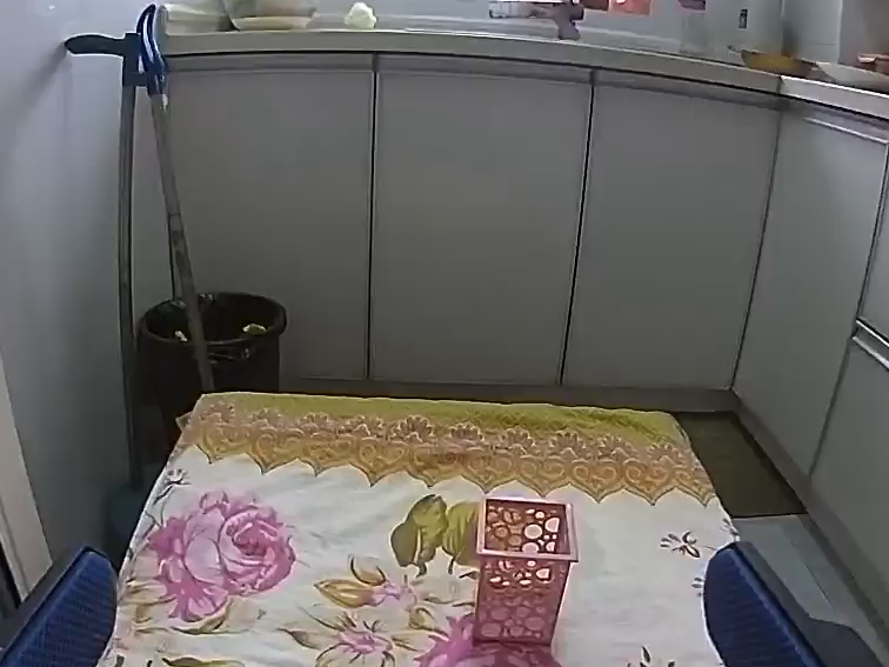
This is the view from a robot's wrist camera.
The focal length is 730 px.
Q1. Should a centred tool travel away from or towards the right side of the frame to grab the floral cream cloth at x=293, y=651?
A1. Away from

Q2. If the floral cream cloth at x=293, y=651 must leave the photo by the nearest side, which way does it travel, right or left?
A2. Left

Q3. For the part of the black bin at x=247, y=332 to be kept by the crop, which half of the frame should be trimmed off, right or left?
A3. Right

